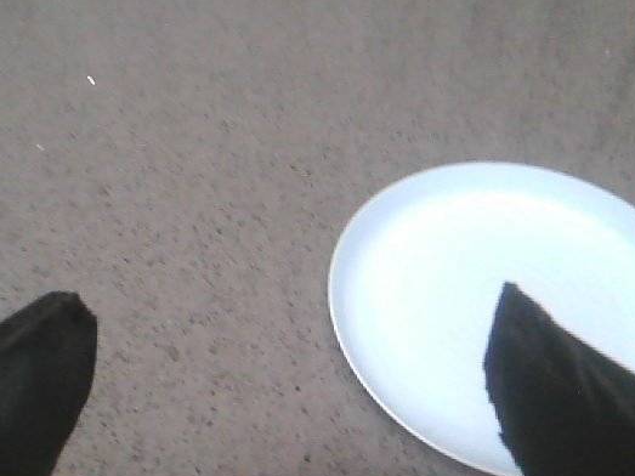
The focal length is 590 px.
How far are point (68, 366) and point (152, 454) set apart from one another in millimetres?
199

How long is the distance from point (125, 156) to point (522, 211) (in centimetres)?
26.0

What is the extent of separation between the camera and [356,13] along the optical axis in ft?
1.695

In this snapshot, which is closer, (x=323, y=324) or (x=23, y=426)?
(x=23, y=426)

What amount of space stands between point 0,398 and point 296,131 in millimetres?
352

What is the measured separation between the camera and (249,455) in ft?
0.897

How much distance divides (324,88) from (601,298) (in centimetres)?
23.9

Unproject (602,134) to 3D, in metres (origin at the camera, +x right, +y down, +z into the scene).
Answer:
(0.191, -0.070, 0.408)

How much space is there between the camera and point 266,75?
1.503 ft

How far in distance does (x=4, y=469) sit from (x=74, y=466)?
0.215 m

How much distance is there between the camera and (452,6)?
52.0 centimetres

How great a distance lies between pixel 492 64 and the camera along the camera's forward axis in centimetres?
46.1

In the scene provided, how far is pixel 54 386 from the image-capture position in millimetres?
90

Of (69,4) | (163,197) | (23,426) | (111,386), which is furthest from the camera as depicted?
(69,4)

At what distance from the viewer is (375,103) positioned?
17.06 inches

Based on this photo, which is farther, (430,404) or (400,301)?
(400,301)

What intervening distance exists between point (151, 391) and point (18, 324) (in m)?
0.221

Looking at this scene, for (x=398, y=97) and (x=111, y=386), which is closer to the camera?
(x=111, y=386)

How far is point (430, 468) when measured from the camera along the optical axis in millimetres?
270

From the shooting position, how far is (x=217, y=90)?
1.470 feet

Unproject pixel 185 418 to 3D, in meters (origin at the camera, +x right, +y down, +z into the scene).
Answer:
(-0.063, 0.085, 0.285)

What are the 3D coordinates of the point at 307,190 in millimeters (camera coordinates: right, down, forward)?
(-6, -31, 379)

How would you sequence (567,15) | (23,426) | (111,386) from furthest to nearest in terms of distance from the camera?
(567,15) → (111,386) → (23,426)
